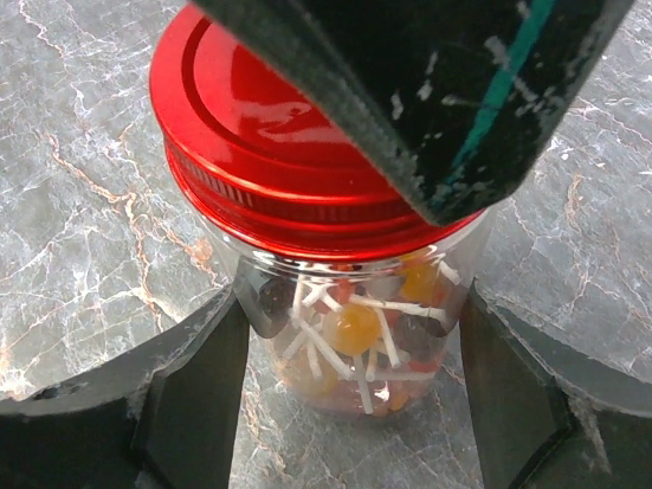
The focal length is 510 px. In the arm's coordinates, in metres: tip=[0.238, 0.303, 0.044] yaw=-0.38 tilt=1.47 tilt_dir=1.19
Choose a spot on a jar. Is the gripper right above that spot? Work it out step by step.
Jar: pixel (352, 275)
Going straight down, the gripper lands at: (355, 345)
Offset right in the image ≈ -0.002 m
Offset up in the image ≈ -0.029 m (measured parallel to the ground, though from here the point appears above the landing spot)
Image right, in the arm's axes = (cos(yaw), sin(yaw)) = (cos(-0.38), sin(-0.38)) = (0.929, -0.371)
Image up, in the arm's axes = (-sin(yaw), cos(yaw)) = (0.371, 0.929)
Move = offset right × image right + offset up × image up = -0.002 × (0.929, -0.371) + (-0.029) × (0.371, 0.929) = (-0.013, -0.026) m
Target = tip + move = (0.238, 0.303) + (-0.013, -0.026) = (0.225, 0.277) m
Length of the move = √((-0.013)² + (-0.026)²) = 0.029 m
Lined up (within 0.02 m)? 0.029 ≥ 0.02, so no
